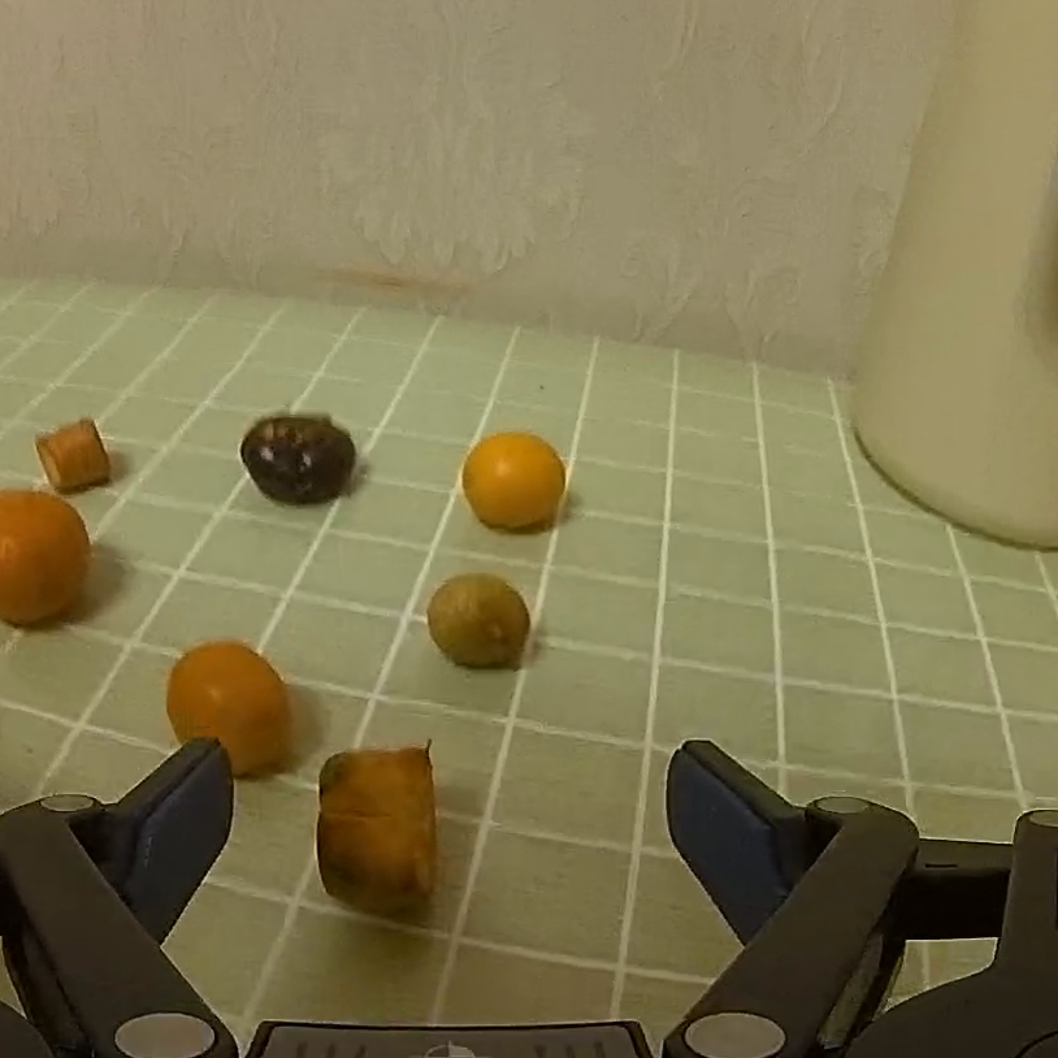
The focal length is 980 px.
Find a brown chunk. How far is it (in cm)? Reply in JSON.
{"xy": [374, 831], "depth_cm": 19.9}
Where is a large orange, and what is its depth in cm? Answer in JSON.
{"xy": [21, 549], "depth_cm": 26.6}
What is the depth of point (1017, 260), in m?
0.285
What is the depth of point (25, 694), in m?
0.260
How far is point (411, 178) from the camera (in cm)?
45.7
